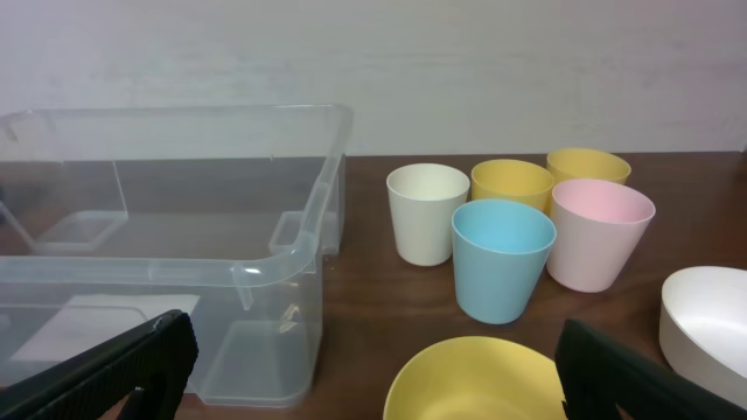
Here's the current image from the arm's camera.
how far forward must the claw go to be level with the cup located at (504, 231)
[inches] 8.4 inches.
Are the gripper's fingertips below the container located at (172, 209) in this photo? Yes.
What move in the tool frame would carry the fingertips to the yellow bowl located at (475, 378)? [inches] The gripper should go 2.7 inches to the right, 5.3 inches down and 4.3 inches forward.
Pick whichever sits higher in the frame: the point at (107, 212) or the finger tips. The point at (107, 212) is higher in the frame.
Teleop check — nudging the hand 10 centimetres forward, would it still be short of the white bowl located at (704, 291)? yes
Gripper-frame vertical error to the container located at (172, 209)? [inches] The TCP, moving up or down in the gripper's own frame to center on the container located at (172, 209), needs to go 4.8 inches down.
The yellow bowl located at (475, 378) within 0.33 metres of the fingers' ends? yes
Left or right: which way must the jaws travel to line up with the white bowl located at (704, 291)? The answer is right.
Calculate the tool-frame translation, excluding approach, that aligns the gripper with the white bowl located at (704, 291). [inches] To line the gripper up with the white bowl located at (704, 291) in its own frame, it should move 10.1 inches to the right and 4.2 inches down.
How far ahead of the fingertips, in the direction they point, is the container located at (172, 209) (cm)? 34.7 centimetres or so.
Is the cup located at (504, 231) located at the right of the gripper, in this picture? yes
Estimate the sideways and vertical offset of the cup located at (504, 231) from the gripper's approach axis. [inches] The in-plane displacement from the gripper axis to the cup located at (504, 231) amounts to 4.4 inches to the right and 3.1 inches down.
